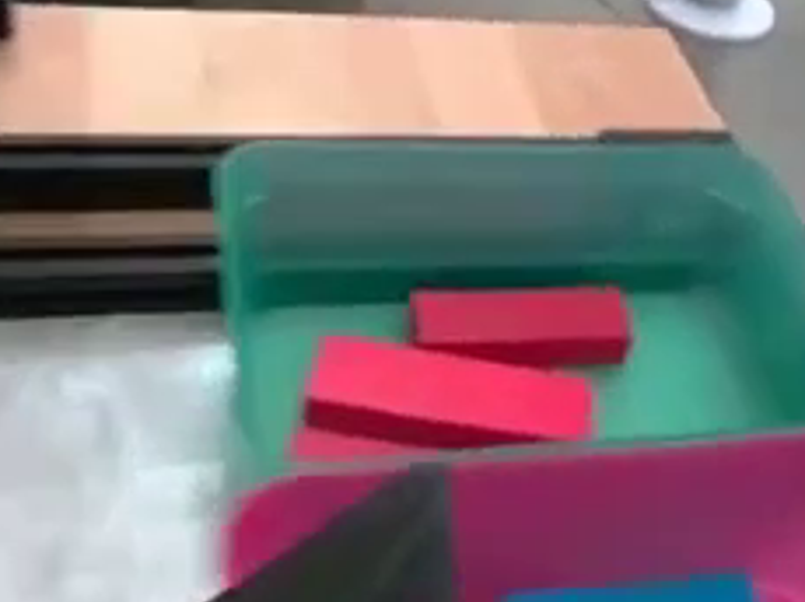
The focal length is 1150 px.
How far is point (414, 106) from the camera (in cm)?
50.0
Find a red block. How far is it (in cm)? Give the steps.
Location: (404, 393)
Opposite edges: (312, 377), (590, 428)
Size in the image = √((590 - 312)² + (428 - 377)²) = 283 px
Physical size ≈ 8.9 cm
Depth = focal length · physical size / size in the image = 1150 · 8.9 / 283 = 36.2 cm
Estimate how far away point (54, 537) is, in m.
0.318
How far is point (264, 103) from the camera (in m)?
0.480
